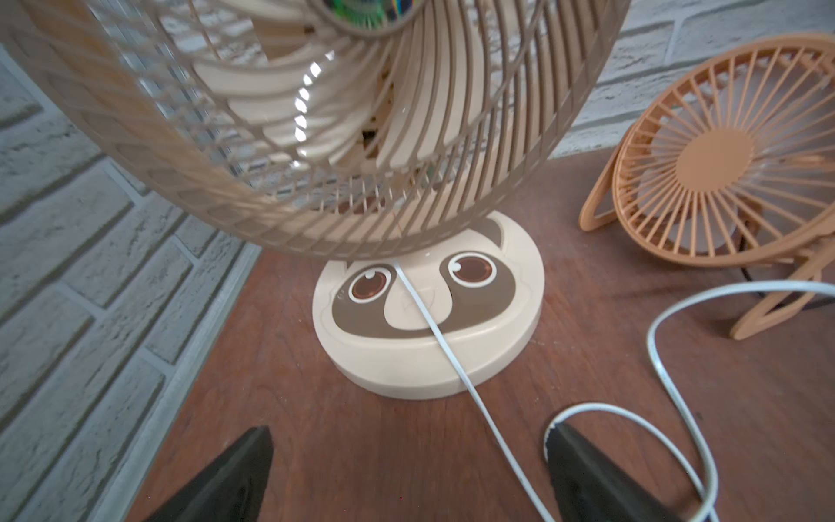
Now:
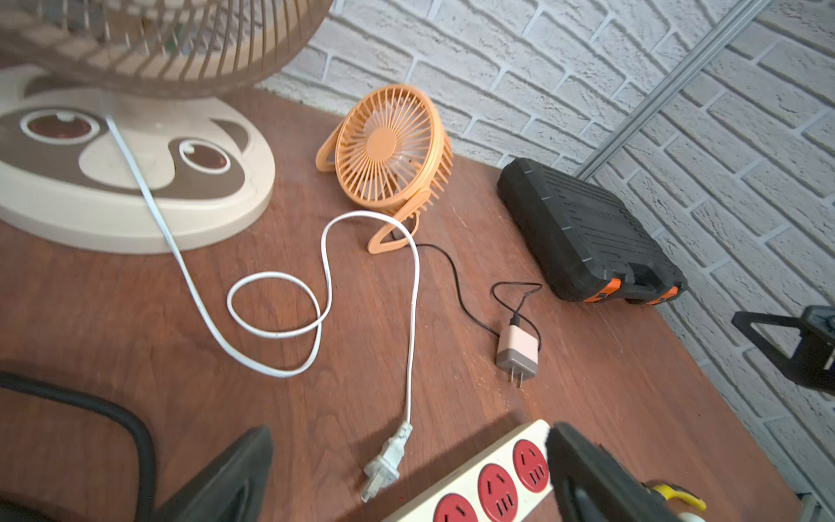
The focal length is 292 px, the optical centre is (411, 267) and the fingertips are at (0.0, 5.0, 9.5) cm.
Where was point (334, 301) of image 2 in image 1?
[713, 450]
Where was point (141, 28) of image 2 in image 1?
[412, 179]
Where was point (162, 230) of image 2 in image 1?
[457, 370]
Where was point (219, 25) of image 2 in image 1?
[470, 140]
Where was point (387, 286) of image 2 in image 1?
[814, 405]
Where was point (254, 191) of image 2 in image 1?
[528, 291]
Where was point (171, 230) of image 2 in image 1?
[464, 367]
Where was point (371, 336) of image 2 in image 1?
out of view
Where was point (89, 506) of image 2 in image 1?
out of view
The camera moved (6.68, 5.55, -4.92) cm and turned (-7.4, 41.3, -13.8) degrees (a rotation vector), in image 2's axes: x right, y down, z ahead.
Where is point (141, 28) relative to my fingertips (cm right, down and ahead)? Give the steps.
Match in image 1: (412, 179)
Lens distortion: small
With the camera's turn undone = (412, 179) rotated by (7.4, -41.3, 13.8) degrees = (191, 73)
Shift in x = 191 - 141 = 50 px
Pixels from centre = 191 - 411 = -220 px
Depth = (focal length * move right - pixels from centre * move ahead) / shift = (292 * 6.68 - (-220) * (-4.92)) / 50 = (1950.56 - 1082.4) / 50 = 868.16 / 50 = 17.4 cm
Right of the camera: about -16.1 cm
Down from the camera: about -13.4 cm
From the fingertips = (right, down, depth) - fingertips = (-16.1, -13.4, 17.4) - (0.0, 5.0, 9.5) = (-16.1, -18.4, 7.9) cm
Between the fingers? no
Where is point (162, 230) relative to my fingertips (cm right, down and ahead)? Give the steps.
Match in image 1: (457, 370)
Lens distortion: small, but non-square pixels can throw off triangulation
Depth by eye: about 22.1 cm
Right of the camera: about -18.9 cm
Down from the camera: about -2.6 cm
From the fingertips = (right, down, depth) - fingertips = (-18.9, -2.6, 22.1) - (0.0, 5.0, 9.5) = (-18.9, -7.6, 12.6) cm
Between the fingers? no
